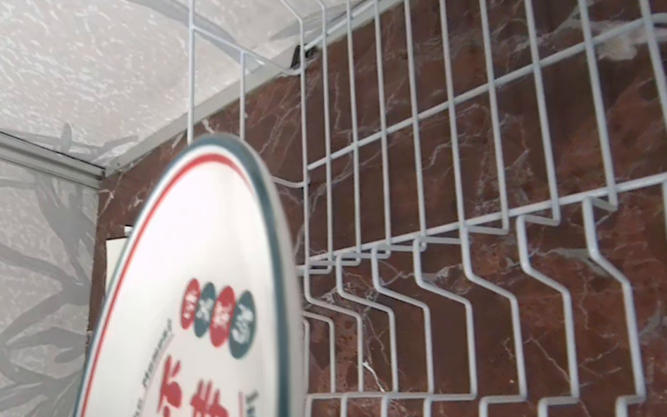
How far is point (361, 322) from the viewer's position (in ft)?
1.247

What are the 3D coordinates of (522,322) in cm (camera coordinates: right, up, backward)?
(11.1, -6.8, -31.9)

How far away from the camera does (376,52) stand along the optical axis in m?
0.443

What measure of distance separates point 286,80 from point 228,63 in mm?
97

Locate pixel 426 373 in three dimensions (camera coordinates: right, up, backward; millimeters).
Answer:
(62, -109, -343)

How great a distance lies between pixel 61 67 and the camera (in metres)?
0.546

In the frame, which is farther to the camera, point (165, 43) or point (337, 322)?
point (165, 43)

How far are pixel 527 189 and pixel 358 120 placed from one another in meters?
0.154

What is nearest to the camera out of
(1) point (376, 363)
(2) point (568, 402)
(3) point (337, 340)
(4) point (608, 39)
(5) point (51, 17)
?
(2) point (568, 402)

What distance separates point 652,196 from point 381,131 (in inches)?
7.11

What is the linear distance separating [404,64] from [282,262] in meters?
0.362

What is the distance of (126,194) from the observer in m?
0.673

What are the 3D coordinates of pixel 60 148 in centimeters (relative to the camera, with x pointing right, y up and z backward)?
(-44.0, 9.4, -71.1)

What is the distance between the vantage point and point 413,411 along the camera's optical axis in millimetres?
340

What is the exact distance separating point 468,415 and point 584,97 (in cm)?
19.4

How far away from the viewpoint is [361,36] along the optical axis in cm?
46.4

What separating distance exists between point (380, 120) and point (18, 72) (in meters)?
0.450

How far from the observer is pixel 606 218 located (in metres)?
0.312

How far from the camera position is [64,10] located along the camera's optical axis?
47.3 cm

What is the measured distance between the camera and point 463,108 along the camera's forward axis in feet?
1.252

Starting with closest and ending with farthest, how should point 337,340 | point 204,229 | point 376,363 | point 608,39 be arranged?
point 204,229
point 608,39
point 376,363
point 337,340

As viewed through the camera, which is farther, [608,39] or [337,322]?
[337,322]

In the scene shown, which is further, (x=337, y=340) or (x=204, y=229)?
(x=337, y=340)
